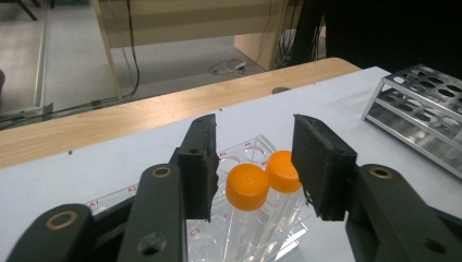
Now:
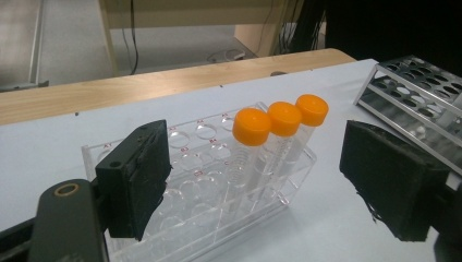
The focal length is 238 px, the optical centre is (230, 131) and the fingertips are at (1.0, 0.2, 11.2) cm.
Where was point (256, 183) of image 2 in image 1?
[261, 235]
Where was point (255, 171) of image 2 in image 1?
[259, 224]
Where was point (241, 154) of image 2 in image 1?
[238, 216]
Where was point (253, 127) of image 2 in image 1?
[247, 190]
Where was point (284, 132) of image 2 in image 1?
[287, 189]
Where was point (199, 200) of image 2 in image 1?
out of view
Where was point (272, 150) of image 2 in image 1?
[276, 204]
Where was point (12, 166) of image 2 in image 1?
out of view
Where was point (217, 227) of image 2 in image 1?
out of view
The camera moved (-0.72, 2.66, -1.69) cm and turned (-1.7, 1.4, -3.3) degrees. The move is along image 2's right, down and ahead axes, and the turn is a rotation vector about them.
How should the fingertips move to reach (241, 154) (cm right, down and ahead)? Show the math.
Same point in image 1: (238, 216)
Lens distortion: small
With the camera's turn undone = (238, 216) rotated by (1.7, -1.4, 3.3) degrees = (227, 208)
Parallax in y = 208 − 154 = 54 px
Pixels from centre = 208 − 131 = 77 px
Depth = (focal length × move down − pixels from centre × move ahead) / parallax = (238 × 2.66 − 77 × (-1.69)) / 54 = (633.08 − (-130.13)) / 54 = 763.21 / 54 = 14.1 cm
Right of the camera = (x − centre x) × depth / focal length = (241 − 230) × 14.1 / 238 = 0.7 cm
Down from the camera = (y − centre y) × depth / focal length = (154 − 131) × 14.1 / 238 = 1.4 cm
From the fingertips = (right, down, depth) − fingertips = (0.7, 1.4, 14.1) − (1.0, 0.2, 11.2) = (-0.3, 1.2, 2.9) cm
Is that point where the fingertips would close? no
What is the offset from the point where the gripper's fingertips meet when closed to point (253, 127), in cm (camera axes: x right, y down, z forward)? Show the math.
Same point in image 1: (247, 190)
Lens distortion: small
With the camera's turn undone = (247, 190) rotated by (1.7, -1.4, 3.3) degrees = (238, 183)
Parallax in y = 183 − 127 = 56 px
Pixels from centre = 183 − 131 = 52 px
Depth = (focal length × move down − pixels from centre × move ahead) / parallax = (238 × 2.66 − 52 × (-1.69)) / 56 = (633.08 − (-87.88)) / 56 = 720.96 / 56 = 12.9 cm
Right of the camera = (x − centre x) × depth / focal length = (253 − 230) × 12.9 / 238 = 1.2 cm
Down from the camera = (y − centre y) × depth / focal length = (127 − 131) × 12.9 / 238 = -0.2 cm
From the fingertips = (right, down, depth) − fingertips = (1.2, -0.2, 12.9) − (1.0, 0.2, 11.2) = (0.2, -0.4, 1.7) cm
Is that point where the fingertips would close? no
